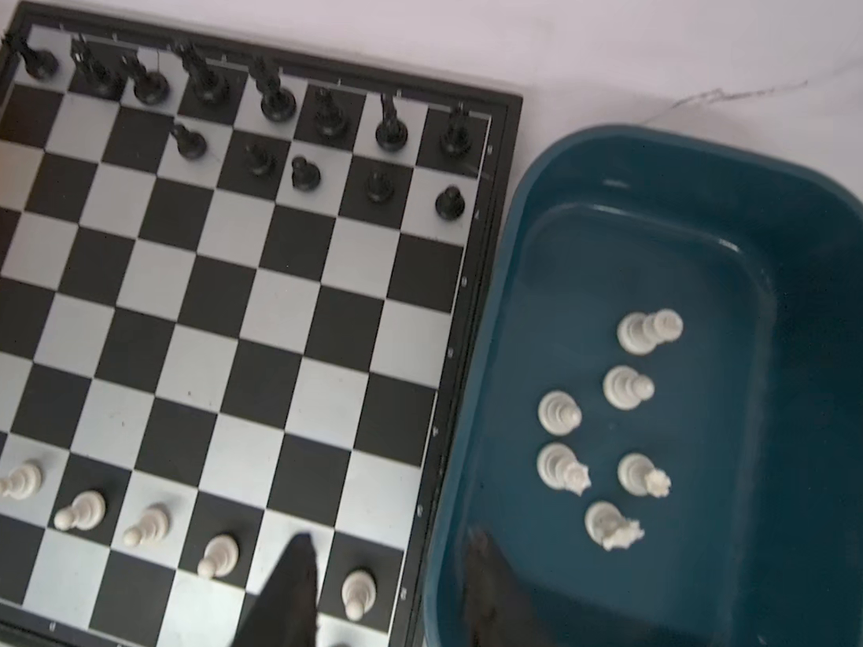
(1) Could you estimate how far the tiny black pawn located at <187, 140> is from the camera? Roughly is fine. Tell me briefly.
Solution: I'd say 29 cm.
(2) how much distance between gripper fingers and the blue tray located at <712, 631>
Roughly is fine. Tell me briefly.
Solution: Looks like 25 cm.
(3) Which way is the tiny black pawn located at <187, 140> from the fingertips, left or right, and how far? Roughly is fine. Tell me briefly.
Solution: Looks like 11 cm to the left.
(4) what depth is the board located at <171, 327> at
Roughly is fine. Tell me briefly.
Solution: 28 cm or so.
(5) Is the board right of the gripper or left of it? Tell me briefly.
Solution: The answer is left.
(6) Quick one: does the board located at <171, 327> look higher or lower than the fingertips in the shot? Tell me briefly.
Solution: The board located at <171, 327> is higher in the shot.
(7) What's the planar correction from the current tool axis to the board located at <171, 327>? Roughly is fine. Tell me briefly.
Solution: It's 11 cm to the left and 7 cm down.
